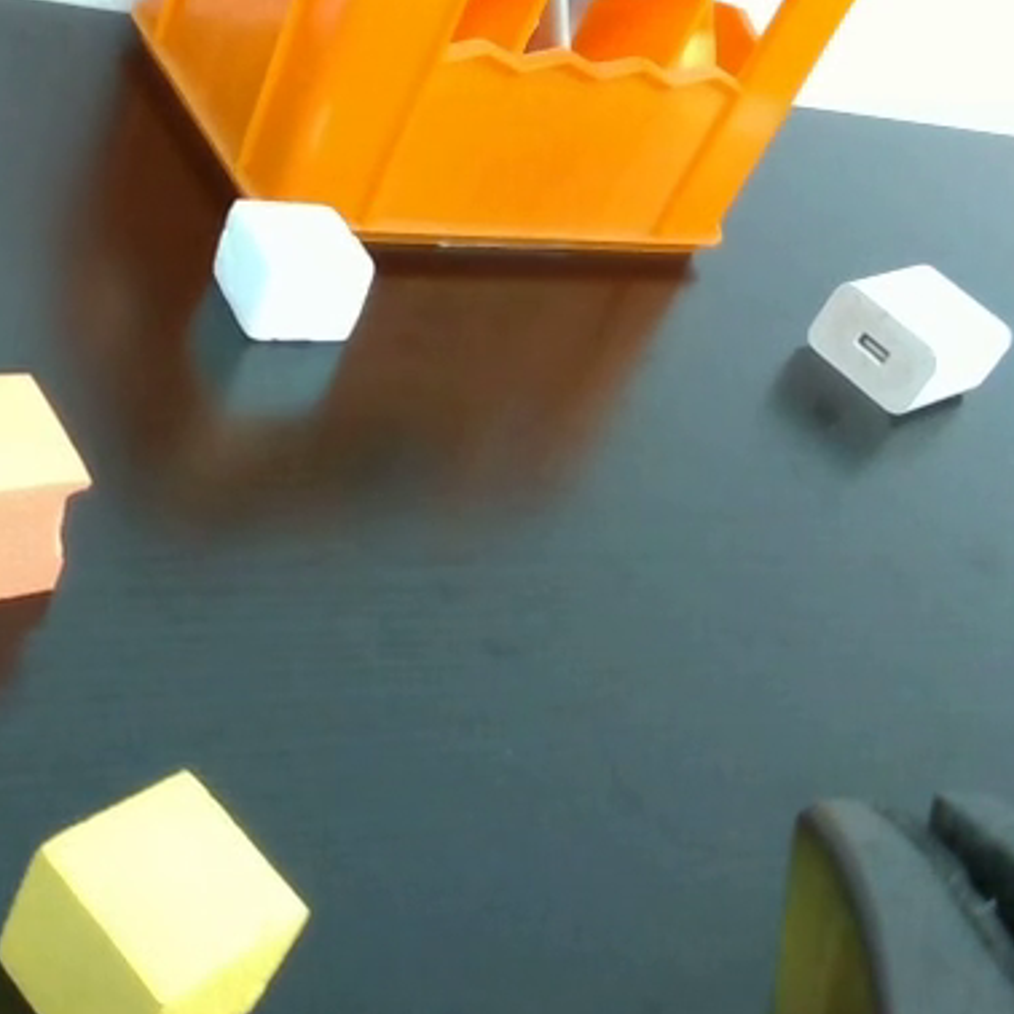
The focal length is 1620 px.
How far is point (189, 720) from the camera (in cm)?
37.0
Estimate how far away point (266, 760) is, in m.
0.369
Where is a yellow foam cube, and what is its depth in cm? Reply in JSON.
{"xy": [151, 926], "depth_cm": 28.0}
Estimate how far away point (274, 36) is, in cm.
52.9
